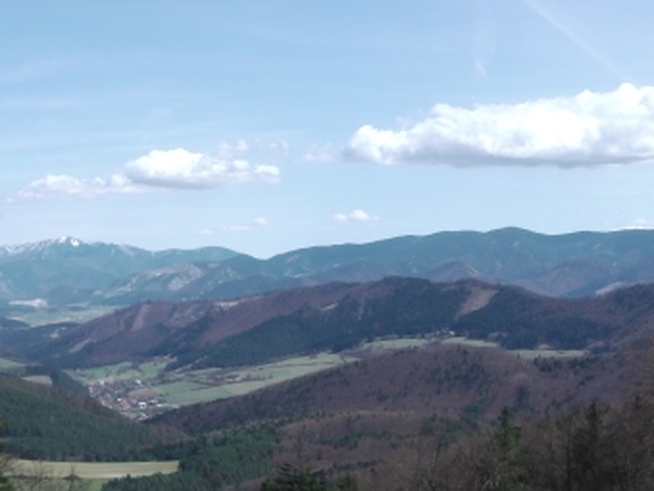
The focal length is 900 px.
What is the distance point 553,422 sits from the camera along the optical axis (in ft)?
129

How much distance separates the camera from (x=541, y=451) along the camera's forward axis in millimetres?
35476

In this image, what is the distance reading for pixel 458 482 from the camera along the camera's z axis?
101ft

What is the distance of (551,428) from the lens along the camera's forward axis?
125 feet

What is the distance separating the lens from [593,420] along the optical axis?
3330cm
